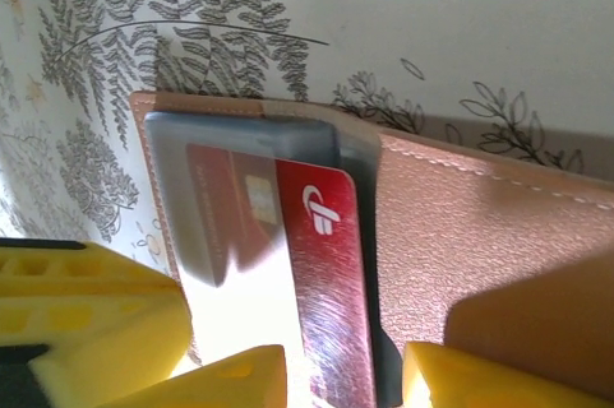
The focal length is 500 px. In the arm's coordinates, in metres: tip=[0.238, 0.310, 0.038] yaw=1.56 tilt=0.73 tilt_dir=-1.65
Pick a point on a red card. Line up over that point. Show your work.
Red card: pixel (326, 254)
Where the gripper would land: (381, 336)
Gap right in the picture ≈ -0.014 m
Gap up in the picture ≈ 0.015 m
Picture right, in the arm's axes = (cos(yaw), sin(yaw)) = (cos(1.56), sin(1.56)) = (0.011, 1.000)
Picture up, in the arm's axes = (-sin(yaw), cos(yaw)) = (-1.000, 0.011)
Move = gap right * picture right + gap up * picture up = -0.014 * (0.011, 1.000) + 0.015 * (-1.000, 0.011) = (-0.015, -0.014) m
New position = tip + move = (0.238, 0.310) + (-0.015, -0.014) = (0.223, 0.296) m
Distance to move = sqrt((-0.015)^2 + (-0.014)^2) = 0.021 m
Lined up already (within 0.02 m)? 0.021 >= 0.02, so no
